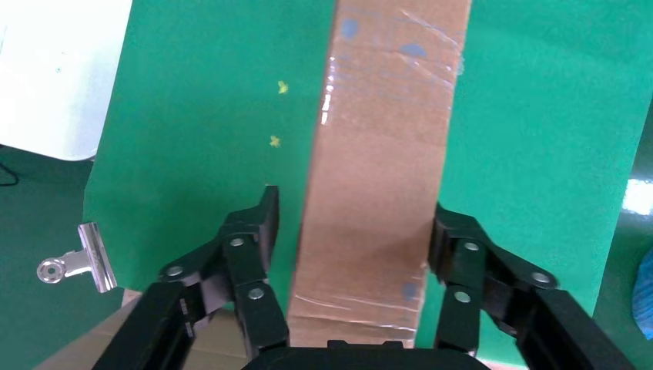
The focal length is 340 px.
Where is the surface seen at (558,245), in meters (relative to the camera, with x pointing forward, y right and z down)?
(0.375, 0.259, 0.064)

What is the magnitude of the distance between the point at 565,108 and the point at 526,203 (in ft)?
0.372

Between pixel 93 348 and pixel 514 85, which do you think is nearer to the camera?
pixel 93 348

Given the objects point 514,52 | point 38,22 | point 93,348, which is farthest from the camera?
point 38,22

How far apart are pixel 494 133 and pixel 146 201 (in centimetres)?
38.2

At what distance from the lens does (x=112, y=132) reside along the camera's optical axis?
0.350 m

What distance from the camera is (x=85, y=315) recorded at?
1.051 metres

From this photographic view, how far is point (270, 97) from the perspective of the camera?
34.5 cm

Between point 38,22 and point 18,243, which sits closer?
point 38,22

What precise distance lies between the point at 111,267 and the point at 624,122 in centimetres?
58.1

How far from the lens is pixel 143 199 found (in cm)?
35.0

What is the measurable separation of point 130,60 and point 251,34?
0.130m

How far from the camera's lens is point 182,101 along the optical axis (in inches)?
13.66

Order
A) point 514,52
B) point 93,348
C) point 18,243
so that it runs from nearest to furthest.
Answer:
point 93,348
point 514,52
point 18,243

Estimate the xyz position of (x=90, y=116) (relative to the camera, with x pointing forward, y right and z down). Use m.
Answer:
(0.561, -0.402, -0.121)

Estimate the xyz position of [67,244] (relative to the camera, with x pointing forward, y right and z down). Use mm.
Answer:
(1057, -831, 178)

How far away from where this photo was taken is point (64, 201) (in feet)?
3.461

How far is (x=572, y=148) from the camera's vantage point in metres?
0.371

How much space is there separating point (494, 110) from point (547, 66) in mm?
76

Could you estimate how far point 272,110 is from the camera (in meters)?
0.346

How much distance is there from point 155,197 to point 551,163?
43.2 centimetres

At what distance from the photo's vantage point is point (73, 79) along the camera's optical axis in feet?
1.814

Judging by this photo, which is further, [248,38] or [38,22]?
[38,22]
